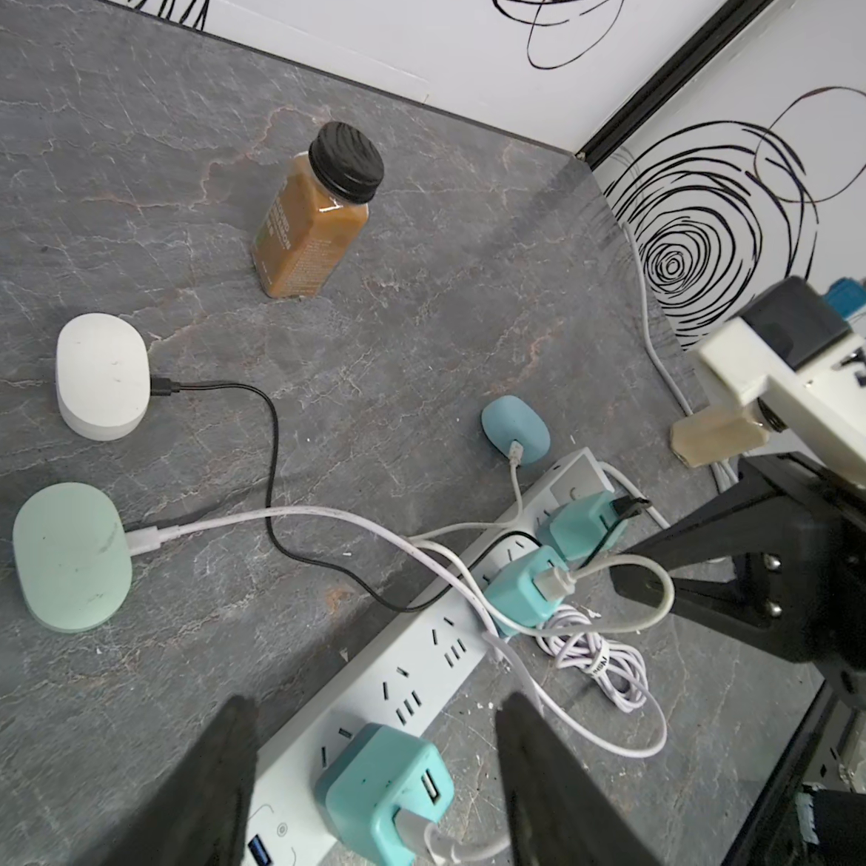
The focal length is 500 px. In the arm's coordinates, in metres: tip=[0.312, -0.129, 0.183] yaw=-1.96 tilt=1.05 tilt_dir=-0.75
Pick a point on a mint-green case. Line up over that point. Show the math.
Mint-green case: pixel (71, 555)
Where the gripper would land: (172, 707)
Offset right in the picture ≈ -0.056 m
Offset up in the picture ≈ 0.053 m
Picture right, in the arm's axes = (cos(yaw), sin(yaw)) = (cos(-1.96), sin(-1.96)) = (-0.379, -0.925)
Picture up, in the arm's axes = (-sin(yaw), cos(yaw)) = (0.925, -0.379)
Move = offset right * picture right + offset up * picture up = -0.056 * (-0.379, -0.925) + 0.053 * (0.925, -0.379) = (0.070, 0.032) m
New position = tip + move = (0.312, -0.129) + (0.070, 0.032) = (0.382, -0.097) m
Distance to move = sqrt(0.070^2 + 0.032^2) = 0.077 m
Lined up to begin with (within 0.02 m)? 0.077 >= 0.02, so no
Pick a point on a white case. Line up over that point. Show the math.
White case: pixel (101, 374)
Where the gripper would land: (172, 707)
Offset right in the picture ≈ -0.063 m
Offset up in the picture ≈ 0.134 m
Picture right, in the arm's axes = (cos(yaw), sin(yaw)) = (cos(-1.96), sin(-1.96)) = (-0.379, -0.925)
Picture up, in the arm's axes = (-sin(yaw), cos(yaw)) = (0.925, -0.379)
Move = offset right * picture right + offset up * picture up = -0.063 * (-0.379, -0.925) + 0.134 * (0.925, -0.379) = (0.148, 0.007) m
New position = tip + move = (0.312, -0.129) + (0.148, 0.007) = (0.460, -0.122) m
Distance to move = sqrt(0.148^2 + 0.007^2) = 0.148 m
Lined up to begin with (within 0.02 m)? 0.148 >= 0.02, so no
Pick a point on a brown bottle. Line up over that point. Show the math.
Brown bottle: pixel (311, 224)
Where the gripper would land: (172, 707)
Offset right in the picture ≈ 0.021 m
Offset up in the picture ≈ 0.234 m
Picture right, in the arm's axes = (cos(yaw), sin(yaw)) = (cos(-1.96), sin(-1.96)) = (-0.379, -0.925)
Picture up, in the arm's axes = (-sin(yaw), cos(yaw)) = (0.925, -0.379)
Move = offset right * picture right + offset up * picture up = 0.021 * (-0.379, -0.925) + 0.234 * (0.925, -0.379) = (0.208, -0.108) m
New position = tip + move = (0.312, -0.129) + (0.208, -0.108) = (0.520, -0.237) m
Distance to move = sqrt(0.208^2 + (-0.108)^2) = 0.234 m
Lined up to begin with (within 0.02 m)? 0.234 >= 0.02, so no
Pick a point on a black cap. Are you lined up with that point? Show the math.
Black cap: pixel (348, 161)
Where the gripper would land: (172, 707)
Offset right in the picture ≈ 0.025 m
Offset up in the picture ≈ 0.249 m
Picture right, in the arm's axes = (cos(yaw), sin(yaw)) = (cos(-1.96), sin(-1.96)) = (-0.379, -0.925)
Picture up, in the arm's axes = (-sin(yaw), cos(yaw)) = (0.925, -0.379)
Move = offset right * picture right + offset up * picture up = 0.025 * (-0.379, -0.925) + 0.249 * (0.925, -0.379) = (0.221, -0.117) m
New position = tip + move = (0.312, -0.129) + (0.221, -0.117) = (0.533, -0.246) m
Distance to move = sqrt(0.221^2 + (-0.117)^2) = 0.250 m
Lined up (within 0.02 m)? 0.250 >= 0.02, so no
